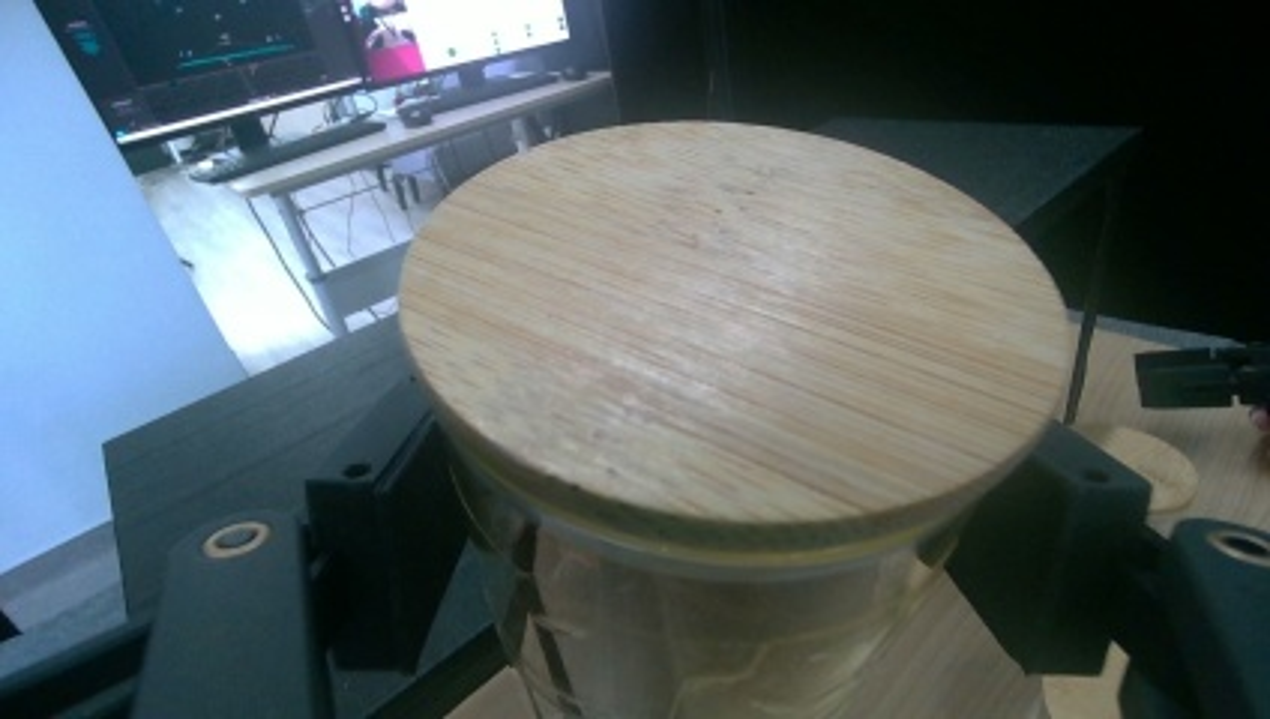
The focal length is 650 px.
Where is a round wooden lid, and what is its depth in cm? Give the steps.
Pixel: (738, 337)
Endpoints: (402, 312), (1064, 372)
Span in the image = √((1064 - 402)² + (372 - 312)²) = 665 px
Physical span ≈ 6.5 cm
Depth = focal length × physical span / span in the image = 650 × 6.5 / 665 = 6.4 cm
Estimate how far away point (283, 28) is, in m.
1.56
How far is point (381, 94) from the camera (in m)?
1.85
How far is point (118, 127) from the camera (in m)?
1.36
